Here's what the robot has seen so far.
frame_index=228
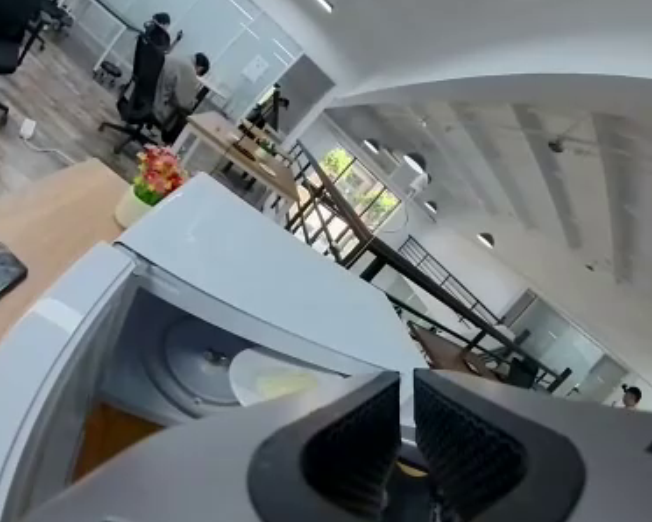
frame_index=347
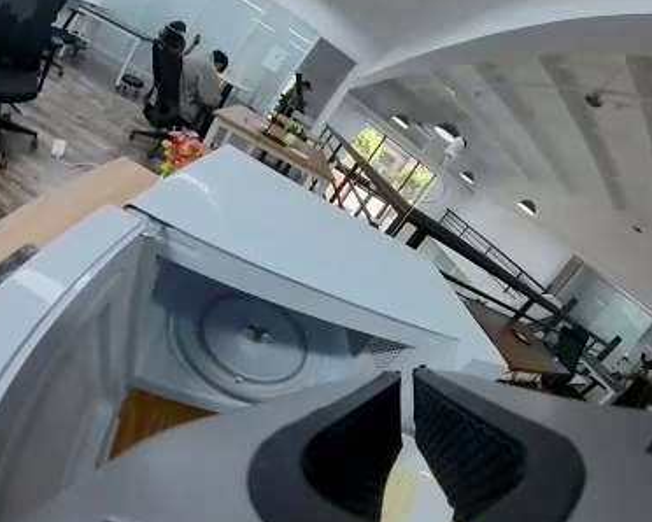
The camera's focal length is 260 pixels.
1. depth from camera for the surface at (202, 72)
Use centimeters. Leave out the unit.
200
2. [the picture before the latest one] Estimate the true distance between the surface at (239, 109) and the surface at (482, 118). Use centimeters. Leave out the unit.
436
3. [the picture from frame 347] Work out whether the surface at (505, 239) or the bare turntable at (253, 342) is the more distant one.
surface at (505, 239)
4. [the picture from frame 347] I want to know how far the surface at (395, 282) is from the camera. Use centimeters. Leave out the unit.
33
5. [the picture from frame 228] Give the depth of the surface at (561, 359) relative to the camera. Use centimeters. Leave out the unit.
429
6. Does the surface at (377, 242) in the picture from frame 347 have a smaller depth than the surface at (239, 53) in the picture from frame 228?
yes
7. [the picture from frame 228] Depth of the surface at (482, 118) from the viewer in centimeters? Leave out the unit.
343
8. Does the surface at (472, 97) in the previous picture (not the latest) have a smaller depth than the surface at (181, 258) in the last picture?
no
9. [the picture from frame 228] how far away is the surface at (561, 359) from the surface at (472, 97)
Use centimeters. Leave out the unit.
619
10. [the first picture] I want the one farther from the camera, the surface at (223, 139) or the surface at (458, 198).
surface at (458, 198)
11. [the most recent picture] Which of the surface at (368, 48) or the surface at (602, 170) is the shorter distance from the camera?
surface at (602, 170)
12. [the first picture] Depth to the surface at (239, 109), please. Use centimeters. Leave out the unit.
460
